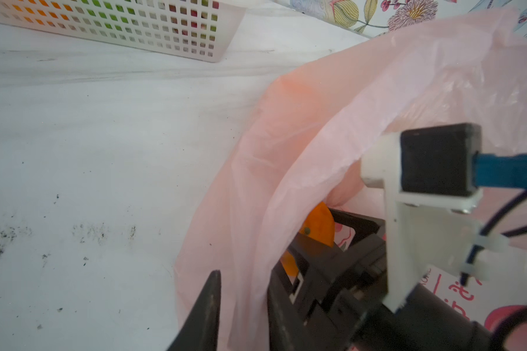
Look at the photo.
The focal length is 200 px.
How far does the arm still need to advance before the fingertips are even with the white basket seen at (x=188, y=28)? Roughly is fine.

8 in in the pointing direction.

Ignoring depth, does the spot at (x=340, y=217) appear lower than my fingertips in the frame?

No.

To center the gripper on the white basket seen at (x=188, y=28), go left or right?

Left, I think.

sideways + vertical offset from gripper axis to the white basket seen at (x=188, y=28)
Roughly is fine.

It's 2 in to the left and 5 in up in the gripper's frame.

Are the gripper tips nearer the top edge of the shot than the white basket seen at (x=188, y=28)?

No.

